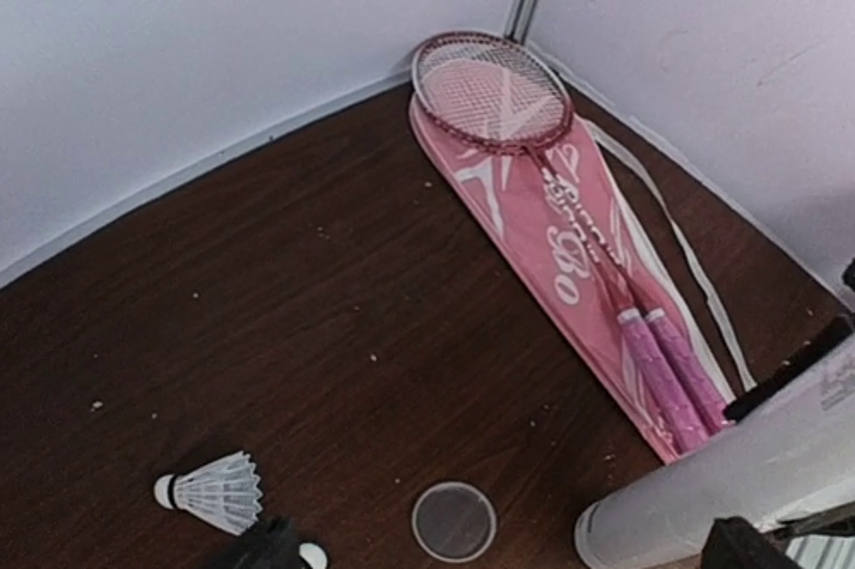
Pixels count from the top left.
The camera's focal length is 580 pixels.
If a conveyor moved the white shuttlecock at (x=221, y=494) sideways until it reached the gripper, would it carry the white shuttlecock right or left in the camera image?
right
Suppose a hand presses on the camera-view right side of the white shuttlecock and shoves it sideways; will the white shuttlecock go toward the gripper or away from the gripper?
away from the gripper
